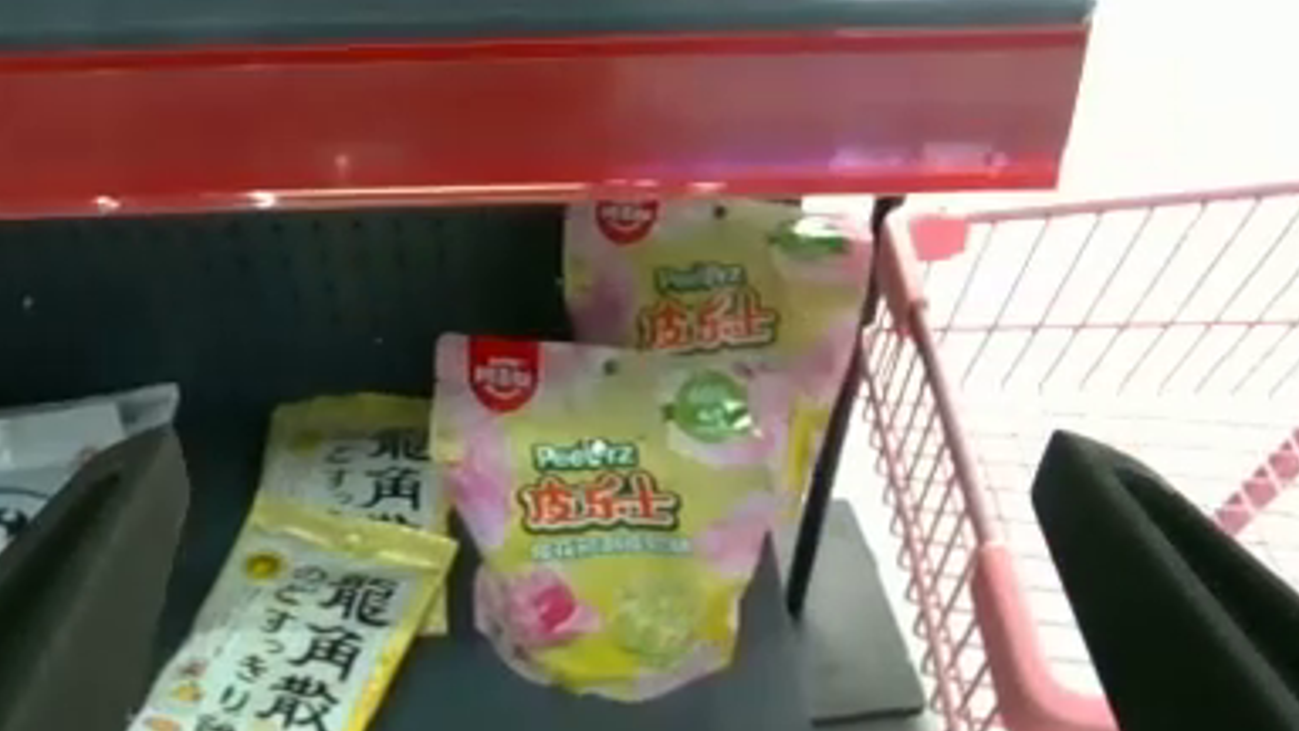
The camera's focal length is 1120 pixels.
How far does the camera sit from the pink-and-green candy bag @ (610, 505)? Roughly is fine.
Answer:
The pink-and-green candy bag @ (610, 505) sits about 22 in away.
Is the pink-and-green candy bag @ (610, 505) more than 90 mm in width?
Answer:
Yes.
